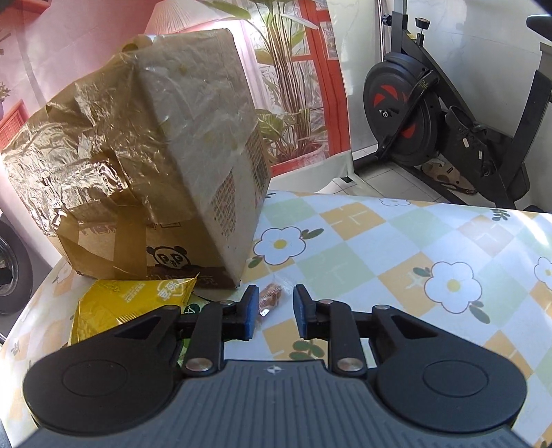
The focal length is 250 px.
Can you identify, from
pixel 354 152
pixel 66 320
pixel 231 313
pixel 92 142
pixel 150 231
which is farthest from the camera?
pixel 354 152

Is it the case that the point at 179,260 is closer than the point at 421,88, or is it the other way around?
the point at 179,260

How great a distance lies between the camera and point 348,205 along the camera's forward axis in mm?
300

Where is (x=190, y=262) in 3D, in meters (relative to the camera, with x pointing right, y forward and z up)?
(-0.074, 0.222, -0.032)

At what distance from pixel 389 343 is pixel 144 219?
0.191 meters

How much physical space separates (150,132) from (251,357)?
0.593 feet

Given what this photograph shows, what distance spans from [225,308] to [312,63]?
88.3 centimetres

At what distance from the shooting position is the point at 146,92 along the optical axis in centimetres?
12.3

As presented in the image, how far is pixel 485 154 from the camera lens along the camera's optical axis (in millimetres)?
569

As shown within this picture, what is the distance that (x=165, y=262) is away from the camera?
0.229 meters

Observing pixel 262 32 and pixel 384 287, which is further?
pixel 262 32

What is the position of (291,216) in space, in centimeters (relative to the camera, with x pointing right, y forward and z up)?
(2.2, 31.0, 1.2)

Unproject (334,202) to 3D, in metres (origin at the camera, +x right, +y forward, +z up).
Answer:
(0.076, 0.314, 0.031)

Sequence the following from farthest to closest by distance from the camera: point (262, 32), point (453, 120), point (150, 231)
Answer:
point (262, 32)
point (453, 120)
point (150, 231)

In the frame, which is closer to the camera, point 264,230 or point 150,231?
point 150,231

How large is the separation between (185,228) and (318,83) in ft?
2.657

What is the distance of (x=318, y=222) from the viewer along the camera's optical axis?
29.1 cm

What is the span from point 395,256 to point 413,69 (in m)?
0.864

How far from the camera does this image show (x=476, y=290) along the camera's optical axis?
0.549 ft

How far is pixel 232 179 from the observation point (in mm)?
234

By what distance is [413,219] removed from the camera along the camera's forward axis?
0.255 metres

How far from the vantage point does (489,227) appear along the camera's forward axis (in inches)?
8.26

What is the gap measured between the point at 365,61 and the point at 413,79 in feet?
1.448
